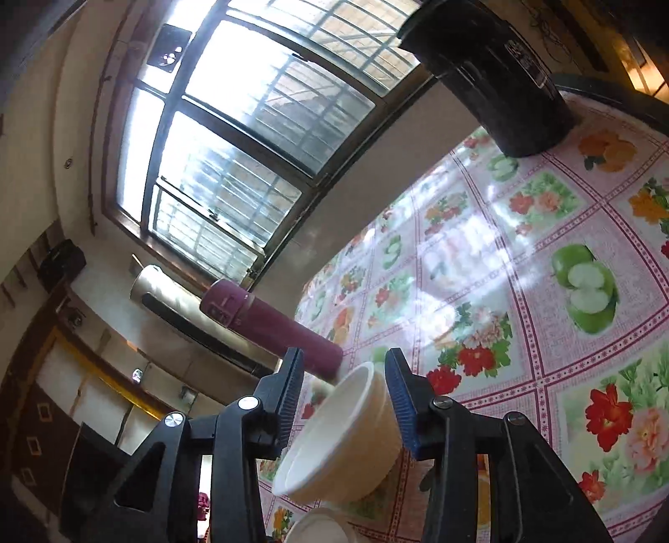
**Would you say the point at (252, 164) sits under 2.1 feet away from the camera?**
no

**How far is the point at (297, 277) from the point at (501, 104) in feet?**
About 5.2 feet apart.

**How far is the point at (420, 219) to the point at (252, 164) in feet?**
About 4.4 feet.

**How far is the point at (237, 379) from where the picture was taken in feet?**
Roughly 6.8 feet from the viewpoint.

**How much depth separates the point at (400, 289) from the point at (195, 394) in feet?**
4.5 feet.

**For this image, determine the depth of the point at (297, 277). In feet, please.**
Its depth is about 5.6 feet.

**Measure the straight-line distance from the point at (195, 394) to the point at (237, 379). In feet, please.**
~1.4 feet

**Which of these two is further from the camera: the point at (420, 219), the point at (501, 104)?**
Farther: the point at (420, 219)

